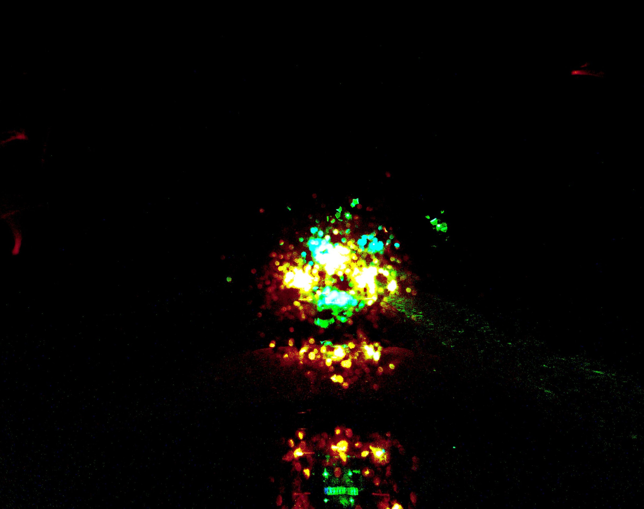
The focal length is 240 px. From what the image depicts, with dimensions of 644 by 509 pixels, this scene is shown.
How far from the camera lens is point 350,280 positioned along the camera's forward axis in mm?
4851

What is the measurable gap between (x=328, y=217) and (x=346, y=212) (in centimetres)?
395

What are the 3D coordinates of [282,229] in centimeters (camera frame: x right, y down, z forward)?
(-1314, -694, 7200)

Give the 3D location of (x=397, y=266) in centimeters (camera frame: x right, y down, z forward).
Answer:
(379, 71, 1281)

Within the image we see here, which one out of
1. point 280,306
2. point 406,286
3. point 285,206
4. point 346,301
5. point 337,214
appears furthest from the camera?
point 285,206

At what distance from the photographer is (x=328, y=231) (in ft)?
164

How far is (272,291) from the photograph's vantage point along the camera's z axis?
34.2ft

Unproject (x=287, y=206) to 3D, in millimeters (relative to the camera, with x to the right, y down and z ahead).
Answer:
(-12356, -14412, 75998)

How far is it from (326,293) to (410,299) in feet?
11.6

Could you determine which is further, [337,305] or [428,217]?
[428,217]

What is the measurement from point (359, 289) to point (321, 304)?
82 cm

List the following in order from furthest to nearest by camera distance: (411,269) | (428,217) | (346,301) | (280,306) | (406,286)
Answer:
(428,217), (411,269), (406,286), (280,306), (346,301)

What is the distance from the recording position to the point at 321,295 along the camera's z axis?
189 inches

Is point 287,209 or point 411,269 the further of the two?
point 287,209

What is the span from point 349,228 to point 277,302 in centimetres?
4219

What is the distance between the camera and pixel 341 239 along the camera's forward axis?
49297 millimetres

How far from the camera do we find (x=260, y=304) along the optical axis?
25.1 ft

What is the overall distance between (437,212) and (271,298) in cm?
1451

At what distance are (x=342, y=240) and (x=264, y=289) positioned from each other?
38.8 meters

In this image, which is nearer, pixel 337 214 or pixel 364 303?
pixel 364 303

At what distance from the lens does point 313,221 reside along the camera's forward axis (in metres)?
50.8

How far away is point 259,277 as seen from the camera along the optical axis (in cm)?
1781

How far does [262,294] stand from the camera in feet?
31.3
